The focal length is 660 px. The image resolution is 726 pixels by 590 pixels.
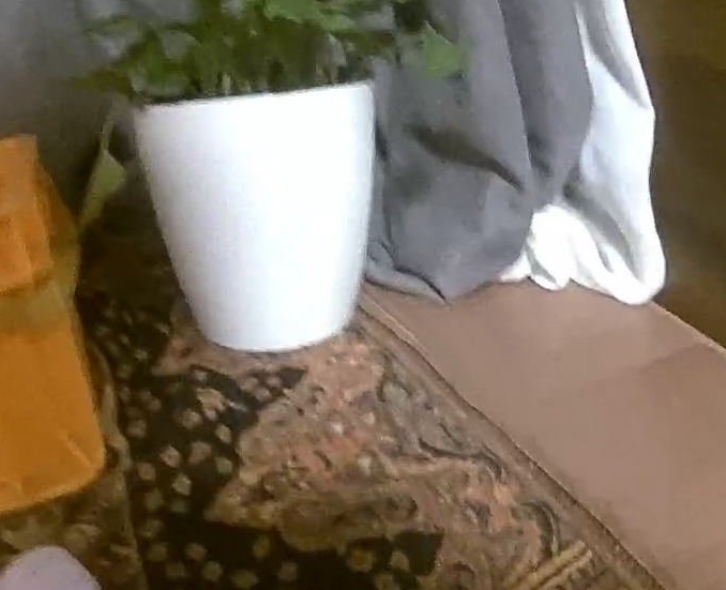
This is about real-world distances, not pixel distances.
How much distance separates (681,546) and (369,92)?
279 mm

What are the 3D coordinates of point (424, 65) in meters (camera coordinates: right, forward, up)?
(0.032, 0.312, 0.114)

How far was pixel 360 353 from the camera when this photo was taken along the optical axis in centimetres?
38.8

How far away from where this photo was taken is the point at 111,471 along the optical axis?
0.290m

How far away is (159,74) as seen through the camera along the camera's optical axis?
0.323 m

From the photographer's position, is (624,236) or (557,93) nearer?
(557,93)

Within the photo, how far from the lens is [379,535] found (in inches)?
10.09

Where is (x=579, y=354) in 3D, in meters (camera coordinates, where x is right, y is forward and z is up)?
(0.134, 0.391, -0.032)

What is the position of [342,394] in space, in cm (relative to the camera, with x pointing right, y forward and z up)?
(-1.1, 34.8, -5.3)

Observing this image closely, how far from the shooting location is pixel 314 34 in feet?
1.098

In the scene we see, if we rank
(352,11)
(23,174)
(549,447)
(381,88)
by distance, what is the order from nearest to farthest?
(23,174)
(549,447)
(352,11)
(381,88)

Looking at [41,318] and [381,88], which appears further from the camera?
[381,88]

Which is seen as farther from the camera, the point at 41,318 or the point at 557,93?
the point at 557,93

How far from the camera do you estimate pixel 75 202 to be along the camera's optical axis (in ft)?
1.506

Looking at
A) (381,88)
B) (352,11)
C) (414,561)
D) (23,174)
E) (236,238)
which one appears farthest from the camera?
(381,88)

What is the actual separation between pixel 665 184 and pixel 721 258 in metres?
0.065

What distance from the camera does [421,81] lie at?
1.389 ft

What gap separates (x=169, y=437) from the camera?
1.040 ft

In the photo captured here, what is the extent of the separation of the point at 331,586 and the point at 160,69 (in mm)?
264

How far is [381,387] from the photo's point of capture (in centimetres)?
35.6

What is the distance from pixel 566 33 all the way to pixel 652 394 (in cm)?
23.1

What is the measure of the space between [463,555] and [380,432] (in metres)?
0.087

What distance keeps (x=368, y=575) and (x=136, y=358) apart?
0.215m
